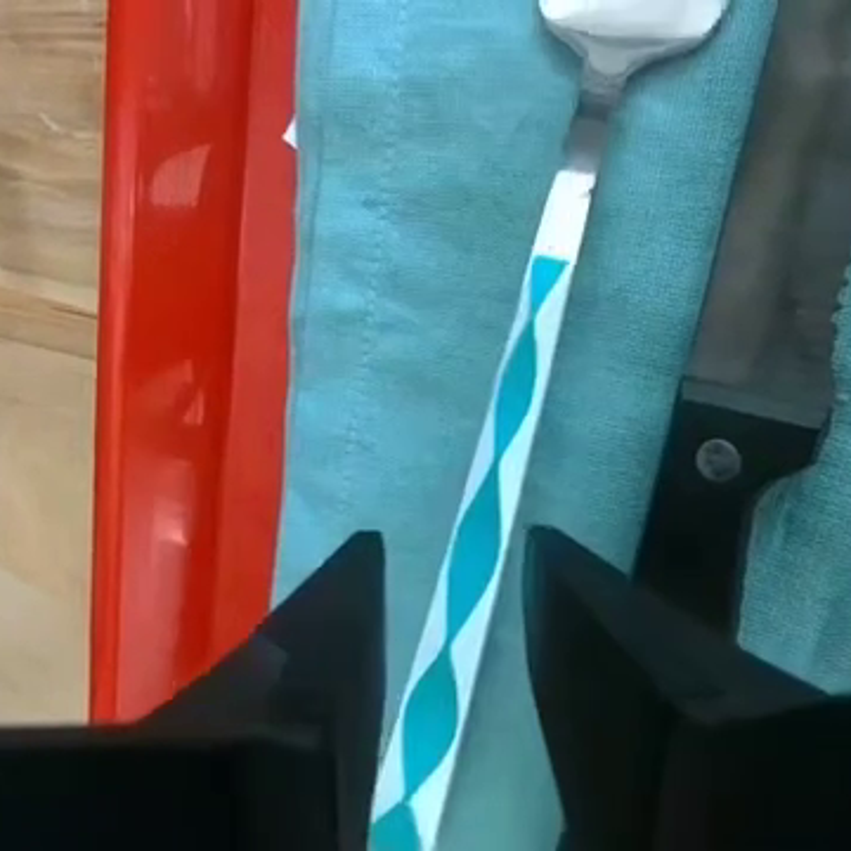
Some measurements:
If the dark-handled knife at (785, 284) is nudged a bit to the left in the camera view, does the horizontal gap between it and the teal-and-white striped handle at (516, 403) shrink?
Yes
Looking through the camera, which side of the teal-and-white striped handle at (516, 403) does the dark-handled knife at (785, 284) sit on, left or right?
Right
